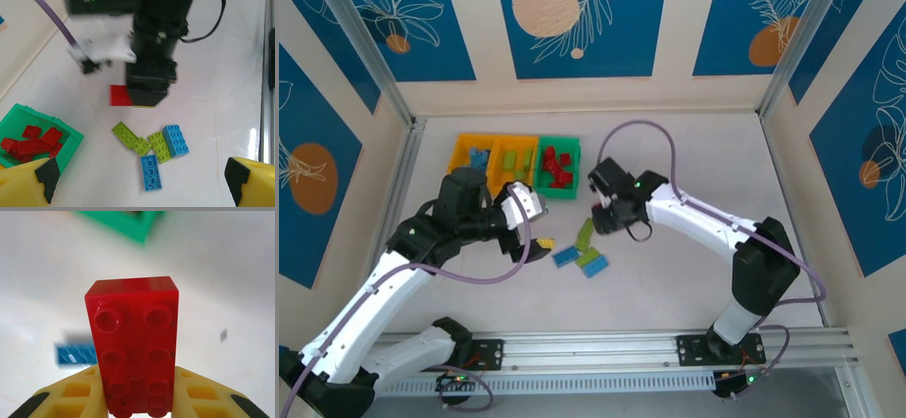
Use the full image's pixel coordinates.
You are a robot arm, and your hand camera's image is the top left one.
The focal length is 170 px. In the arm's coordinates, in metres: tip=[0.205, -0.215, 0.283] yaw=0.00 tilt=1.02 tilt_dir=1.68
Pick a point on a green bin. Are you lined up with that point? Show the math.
Green bin: at (71, 149)
Where the gripper would land if it went straight down: (167, 195)
Error right in the picture ≈ -0.196 m
Error up in the picture ≈ 0.091 m
Picture right, in the arm's axes = (cos(yaw), sin(yaw)) = (cos(0.00), sin(0.00)) = (1.000, 0.000)
Picture up, in the arm's axes = (-sin(yaw), cos(yaw)) = (0.000, 1.000)
Move = error right * picture right + error up * picture up = -0.196 * (1.000, 0.000) + 0.091 * (0.000, 1.000) = (-0.196, 0.091) m
Goal = tip + move = (0.205, -0.215) + (-0.196, 0.091) = (0.009, -0.124) m
Length of the move = sqrt((-0.196)^2 + 0.091^2) = 0.216 m
Lined up (within 0.02 m)? 0.216 >= 0.02, so no
